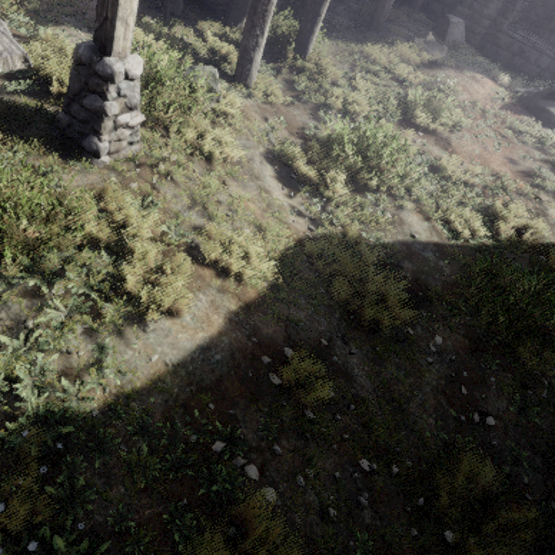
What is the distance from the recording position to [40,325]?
11.5 ft

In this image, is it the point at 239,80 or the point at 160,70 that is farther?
the point at 239,80

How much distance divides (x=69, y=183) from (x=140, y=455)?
2.55 m

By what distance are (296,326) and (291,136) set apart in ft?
14.2

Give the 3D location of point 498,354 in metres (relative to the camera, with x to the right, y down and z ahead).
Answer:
(2.81, 0.93, 6.28)

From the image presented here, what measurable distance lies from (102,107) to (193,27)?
6023 millimetres

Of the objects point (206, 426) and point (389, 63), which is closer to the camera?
point (206, 426)

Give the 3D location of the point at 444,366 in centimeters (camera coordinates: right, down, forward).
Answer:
(199, 103, 589)

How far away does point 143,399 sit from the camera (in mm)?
3586

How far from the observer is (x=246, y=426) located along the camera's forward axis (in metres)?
3.93

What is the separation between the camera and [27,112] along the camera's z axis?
16.8 feet

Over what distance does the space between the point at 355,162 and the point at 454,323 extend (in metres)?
2.98

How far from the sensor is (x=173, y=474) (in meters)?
3.35

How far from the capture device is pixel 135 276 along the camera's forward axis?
417 centimetres

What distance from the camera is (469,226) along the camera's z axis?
25.2ft

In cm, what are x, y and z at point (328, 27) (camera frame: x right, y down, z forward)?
(148, -723, 1249)

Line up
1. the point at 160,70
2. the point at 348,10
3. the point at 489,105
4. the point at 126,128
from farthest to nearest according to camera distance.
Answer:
the point at 348,10
the point at 489,105
the point at 160,70
the point at 126,128

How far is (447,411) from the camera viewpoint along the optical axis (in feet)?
18.0

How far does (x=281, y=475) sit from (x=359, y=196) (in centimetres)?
490

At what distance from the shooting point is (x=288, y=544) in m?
3.32

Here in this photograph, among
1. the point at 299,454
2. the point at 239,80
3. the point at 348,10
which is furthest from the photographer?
the point at 348,10

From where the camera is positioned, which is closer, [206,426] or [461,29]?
[206,426]

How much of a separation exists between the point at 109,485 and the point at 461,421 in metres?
3.82
